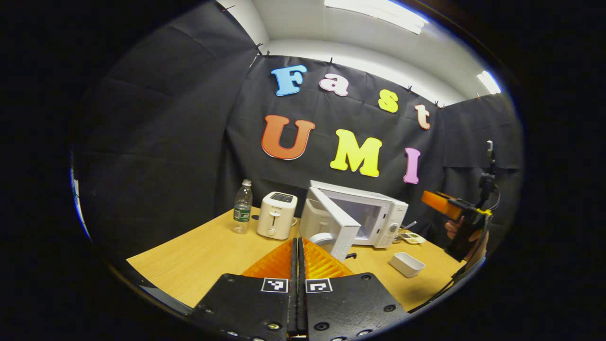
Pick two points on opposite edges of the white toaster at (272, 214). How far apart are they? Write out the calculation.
True size ≈ 11.0 cm
Edges: (260, 212), (292, 218)
Size in the image = √((292 - 260)² + (218 - 212)²) = 33 px
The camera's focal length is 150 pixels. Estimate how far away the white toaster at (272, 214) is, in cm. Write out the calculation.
Depth = focal length · true size / size in the image = 150 · 11.0 / 33 = 50.0 cm
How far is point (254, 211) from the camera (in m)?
0.710
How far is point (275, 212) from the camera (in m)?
0.478
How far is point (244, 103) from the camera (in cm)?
80.8
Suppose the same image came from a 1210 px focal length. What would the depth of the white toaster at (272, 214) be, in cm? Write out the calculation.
Depth = focal length · true size / size in the image = 1210 · 11.0 / 33 = 403.3 cm
